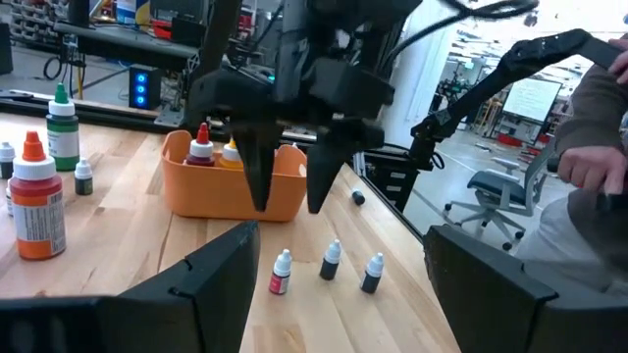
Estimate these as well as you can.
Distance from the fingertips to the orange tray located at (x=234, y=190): 336 mm.
